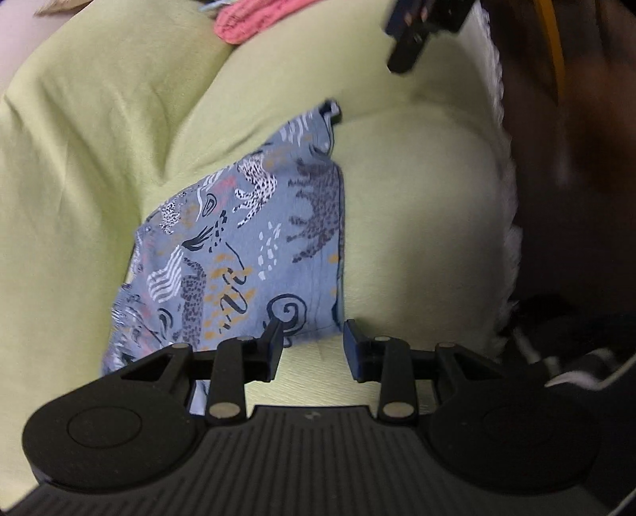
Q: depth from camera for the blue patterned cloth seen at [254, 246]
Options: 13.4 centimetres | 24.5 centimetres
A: 24.5 centimetres
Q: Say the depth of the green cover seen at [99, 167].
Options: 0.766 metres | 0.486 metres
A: 0.486 metres
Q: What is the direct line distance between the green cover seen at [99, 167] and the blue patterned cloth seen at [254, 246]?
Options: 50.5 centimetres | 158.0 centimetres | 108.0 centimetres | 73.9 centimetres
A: 50.5 centimetres
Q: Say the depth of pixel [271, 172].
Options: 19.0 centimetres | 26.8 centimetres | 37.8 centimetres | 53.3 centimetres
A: 26.8 centimetres
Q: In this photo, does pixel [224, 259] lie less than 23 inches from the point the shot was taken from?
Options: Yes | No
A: Yes
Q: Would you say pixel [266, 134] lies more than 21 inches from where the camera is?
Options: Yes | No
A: No
